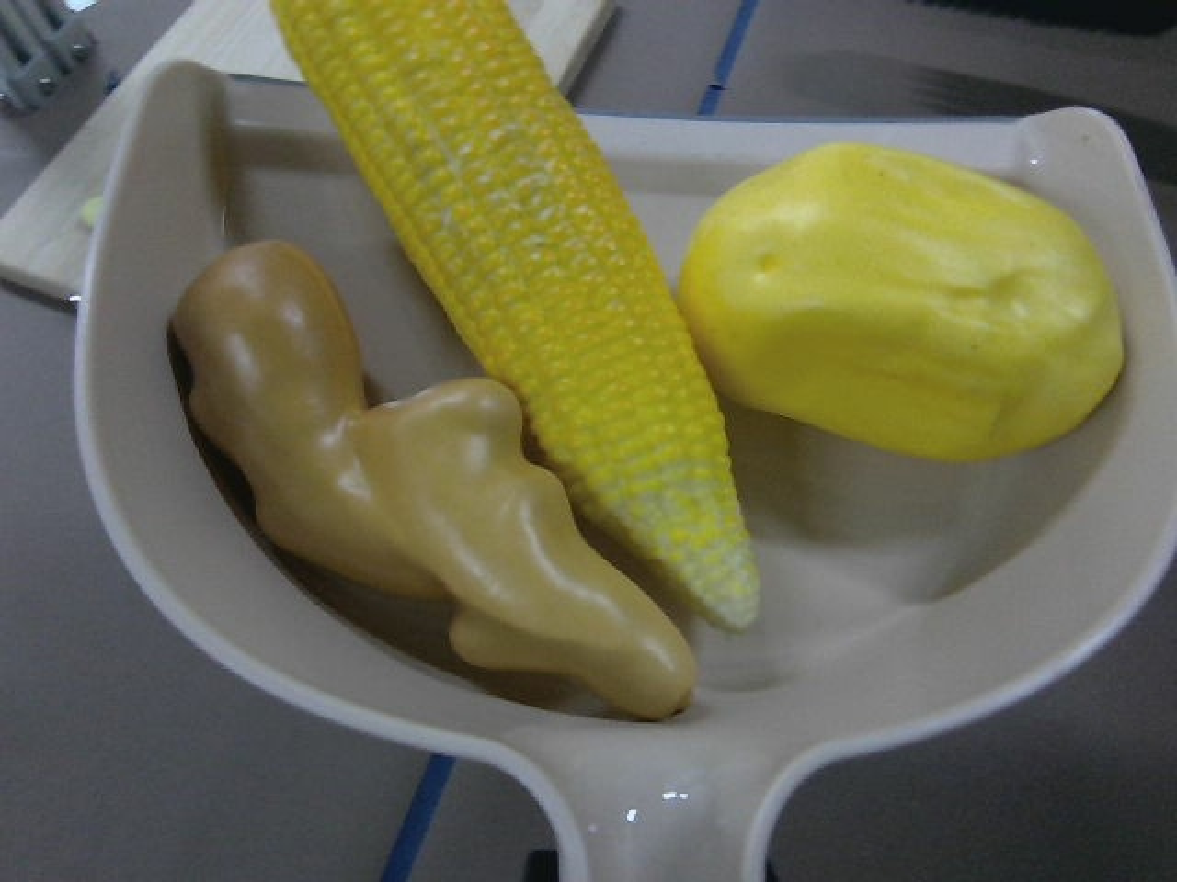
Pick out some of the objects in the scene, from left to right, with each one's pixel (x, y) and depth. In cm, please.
wooden cutting board: [45, 243]; 45.5 cm
brown ginger root: [431, 493]; 15.8 cm
yellow corn cob: [490, 182]; 17.5 cm
yellow potato: [894, 300]; 16.1 cm

